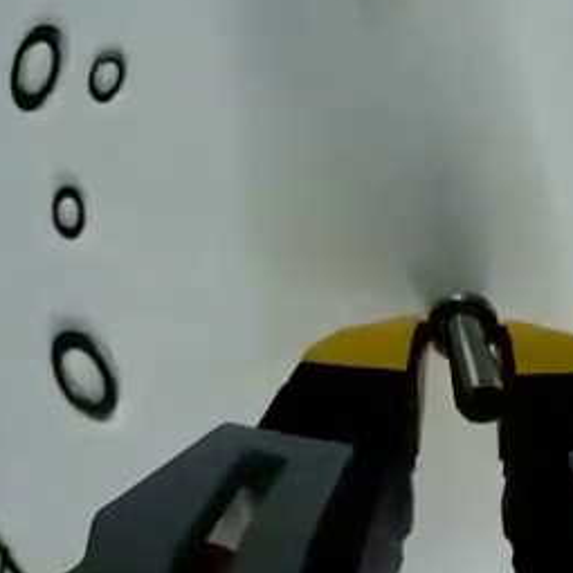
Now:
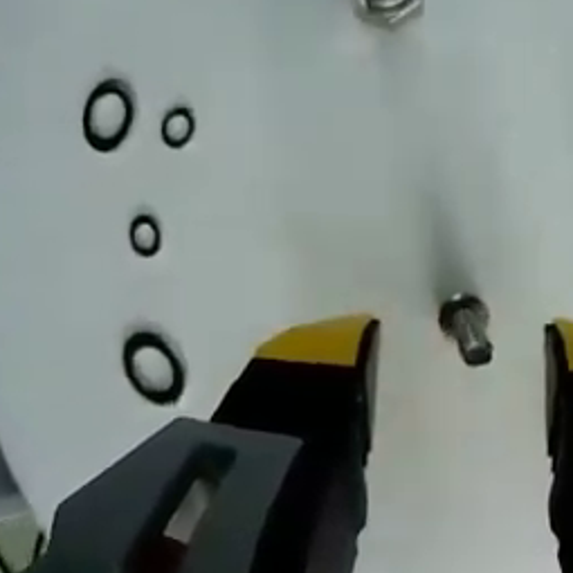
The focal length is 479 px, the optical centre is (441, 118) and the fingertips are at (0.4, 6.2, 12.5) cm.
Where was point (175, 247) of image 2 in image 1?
[100, 225]
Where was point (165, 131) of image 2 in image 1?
[92, 82]
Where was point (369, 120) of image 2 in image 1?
[339, 56]
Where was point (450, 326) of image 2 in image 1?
[446, 333]
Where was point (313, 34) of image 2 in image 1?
out of view
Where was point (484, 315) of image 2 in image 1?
[488, 318]
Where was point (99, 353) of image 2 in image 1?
[30, 355]
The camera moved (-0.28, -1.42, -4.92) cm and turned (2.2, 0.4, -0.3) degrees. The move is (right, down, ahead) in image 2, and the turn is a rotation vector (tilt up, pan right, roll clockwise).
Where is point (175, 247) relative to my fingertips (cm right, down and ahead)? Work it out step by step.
In image 1: (100, 225)
Lens distortion: too large to triangulate
Depth: about 17.6 cm
Right of the camera: about -11.4 cm
Down from the camera: about 5.5 cm
Offset = (right, down, depth) - fingertips = (-11.4, 5.5, 17.6) - (0.4, 6.2, 12.5) = (-11.8, -0.7, 5.1) cm
Is that point where the fingertips would close? no
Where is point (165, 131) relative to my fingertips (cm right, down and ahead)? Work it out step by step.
In image 1: (92, 82)
Lens distortion: too large to triangulate
Depth: about 18.7 cm
Right of the camera: about -12.3 cm
Down from the camera: about 0.6 cm
Offset = (right, down, depth) - fingertips = (-12.3, 0.6, 18.7) - (0.4, 6.2, 12.5) = (-12.7, -5.6, 6.2) cm
Is that point where the fingertips would close? no
